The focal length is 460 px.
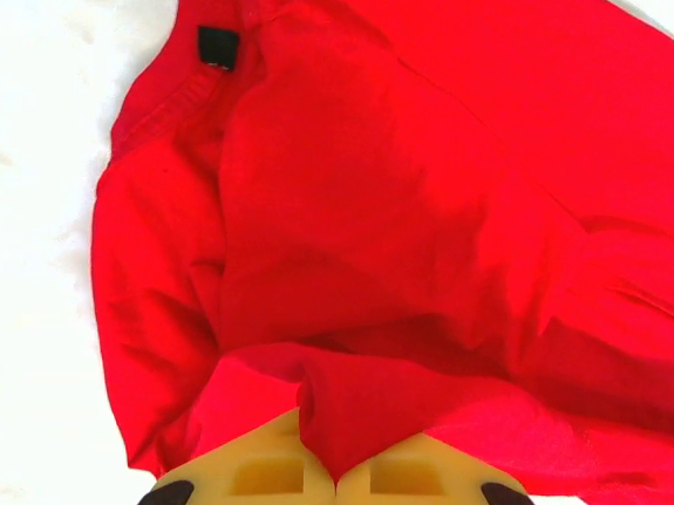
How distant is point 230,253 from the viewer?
0.20 m

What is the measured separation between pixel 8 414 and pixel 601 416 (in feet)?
1.01

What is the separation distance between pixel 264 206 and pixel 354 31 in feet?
0.29

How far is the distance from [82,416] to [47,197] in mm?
102

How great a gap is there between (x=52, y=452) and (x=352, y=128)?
0.678ft

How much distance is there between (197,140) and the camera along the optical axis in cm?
20.0

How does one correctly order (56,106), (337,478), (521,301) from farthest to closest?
(521,301), (56,106), (337,478)

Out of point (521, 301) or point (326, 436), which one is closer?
point (326, 436)

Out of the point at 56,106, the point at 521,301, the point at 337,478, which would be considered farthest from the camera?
the point at 521,301

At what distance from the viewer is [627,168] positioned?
0.26 metres

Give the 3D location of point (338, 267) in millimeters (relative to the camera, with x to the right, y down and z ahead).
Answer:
(1, 7, 217)

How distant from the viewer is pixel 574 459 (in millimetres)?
236

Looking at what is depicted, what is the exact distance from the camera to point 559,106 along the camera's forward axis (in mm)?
244

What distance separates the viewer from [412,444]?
0.244 feet

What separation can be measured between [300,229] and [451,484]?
156 mm

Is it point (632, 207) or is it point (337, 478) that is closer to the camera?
point (337, 478)

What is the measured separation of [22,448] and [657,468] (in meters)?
0.33

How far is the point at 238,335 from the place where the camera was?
0.20 meters

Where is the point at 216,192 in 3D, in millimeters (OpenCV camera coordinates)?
(-53, -26, 203)

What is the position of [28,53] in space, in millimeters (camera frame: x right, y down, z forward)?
(-125, -81, 186)

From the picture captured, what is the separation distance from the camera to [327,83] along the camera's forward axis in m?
0.21

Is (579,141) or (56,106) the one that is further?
(579,141)

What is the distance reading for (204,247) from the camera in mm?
205
